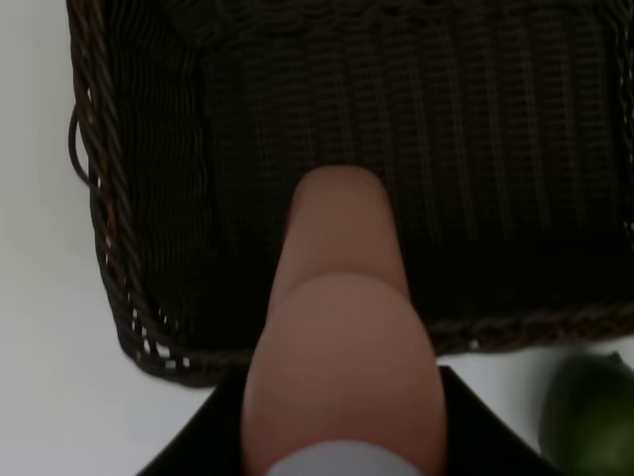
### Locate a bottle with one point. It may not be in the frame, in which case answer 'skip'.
skip

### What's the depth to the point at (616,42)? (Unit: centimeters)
33.8 cm

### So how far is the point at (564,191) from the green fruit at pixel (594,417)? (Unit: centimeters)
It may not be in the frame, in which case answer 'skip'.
12.4 cm

